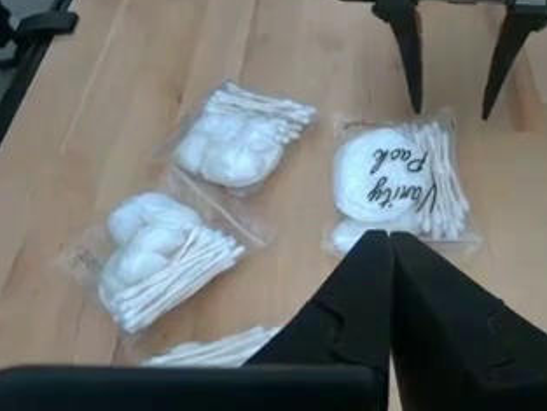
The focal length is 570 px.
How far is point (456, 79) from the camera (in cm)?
43.0
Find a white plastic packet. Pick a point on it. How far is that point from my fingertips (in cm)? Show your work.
Where the fingertips would meet: at (399, 252), depth: about 10.9 cm
White plastic packet: at (395, 177), depth: about 35.1 cm
Ahead = object depth - fingertip depth = 35.1 - 10.9 = 24.2 cm
Right of the fingertips: about 2.2 cm
Down from the fingertips: about -0.5 cm
Total distance = sqrt(ahead^2 + right^2 + down^2) = sqrt(24.2^2 + 2.2^2 + (-0.5)^2) = 24.3 cm
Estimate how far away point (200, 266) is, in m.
0.344
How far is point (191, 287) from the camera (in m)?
0.339
